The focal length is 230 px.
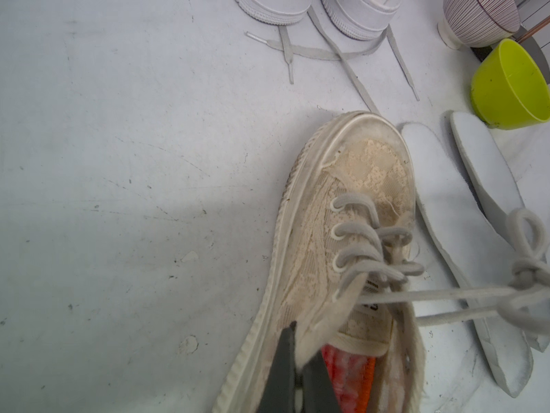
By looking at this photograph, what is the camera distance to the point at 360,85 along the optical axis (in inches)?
8.99

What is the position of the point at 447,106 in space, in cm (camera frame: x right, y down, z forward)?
(22.2, -11.9, 28.1)

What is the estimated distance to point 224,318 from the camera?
14.3 cm

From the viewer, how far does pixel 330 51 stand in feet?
0.738

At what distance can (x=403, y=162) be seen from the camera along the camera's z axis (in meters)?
0.166

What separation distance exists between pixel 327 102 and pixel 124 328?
0.213 m

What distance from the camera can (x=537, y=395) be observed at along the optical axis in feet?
0.732

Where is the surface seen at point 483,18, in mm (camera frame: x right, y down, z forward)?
(252, -213, 262)

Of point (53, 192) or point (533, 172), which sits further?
point (533, 172)

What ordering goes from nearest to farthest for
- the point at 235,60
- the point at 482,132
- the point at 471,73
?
1. the point at 235,60
2. the point at 482,132
3. the point at 471,73

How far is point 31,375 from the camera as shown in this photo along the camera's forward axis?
113 millimetres

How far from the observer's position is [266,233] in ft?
0.536

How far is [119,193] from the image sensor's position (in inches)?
5.50

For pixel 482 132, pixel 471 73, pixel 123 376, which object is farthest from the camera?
pixel 471 73

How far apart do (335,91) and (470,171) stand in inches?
7.06

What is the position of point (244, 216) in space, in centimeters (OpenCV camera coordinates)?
(-2.0, 0.7, 16.1)

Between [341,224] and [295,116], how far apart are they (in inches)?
4.11

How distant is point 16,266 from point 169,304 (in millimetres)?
70

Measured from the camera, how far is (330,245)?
12.5 centimetres

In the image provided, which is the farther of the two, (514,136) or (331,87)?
(514,136)

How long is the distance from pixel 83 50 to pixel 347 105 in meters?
0.199

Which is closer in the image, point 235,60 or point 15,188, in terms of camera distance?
point 15,188

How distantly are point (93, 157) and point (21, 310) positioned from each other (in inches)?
3.00
